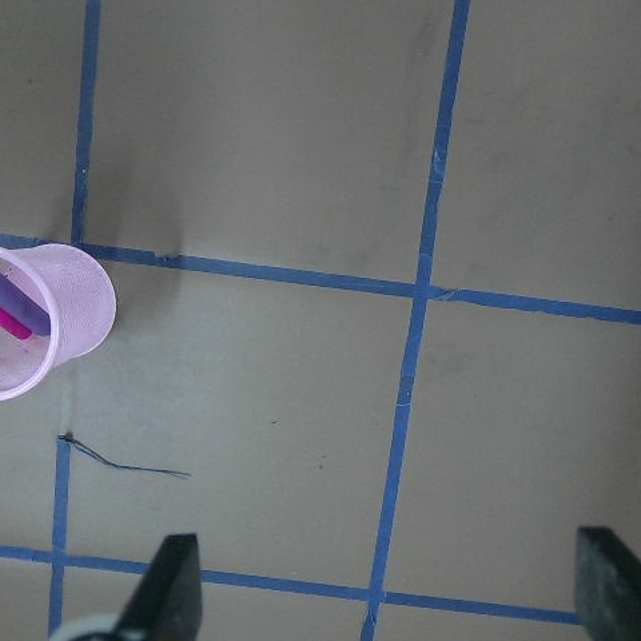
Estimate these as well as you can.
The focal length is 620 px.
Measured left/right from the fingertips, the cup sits 17.5 centimetres to the left.
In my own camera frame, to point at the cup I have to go up.
